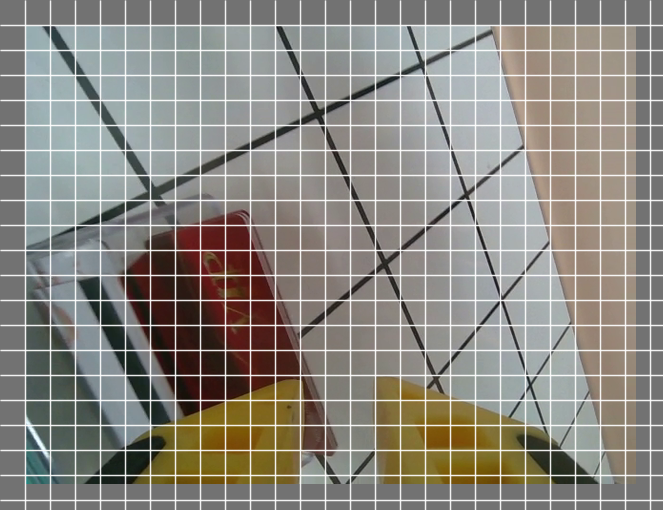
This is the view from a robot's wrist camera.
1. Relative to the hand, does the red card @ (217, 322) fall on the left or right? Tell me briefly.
Left.
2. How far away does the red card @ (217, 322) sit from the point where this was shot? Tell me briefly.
Somewhere near 0.128 metres.
